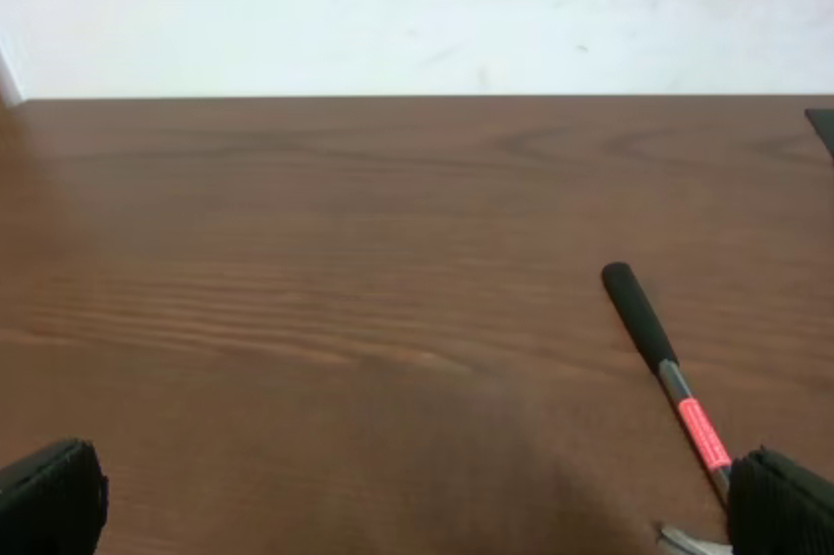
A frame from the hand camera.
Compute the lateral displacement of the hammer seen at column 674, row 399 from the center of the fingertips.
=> Right 11.9cm.
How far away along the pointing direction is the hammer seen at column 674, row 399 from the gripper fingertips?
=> 16.7cm.
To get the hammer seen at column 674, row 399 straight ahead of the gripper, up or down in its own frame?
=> Down.
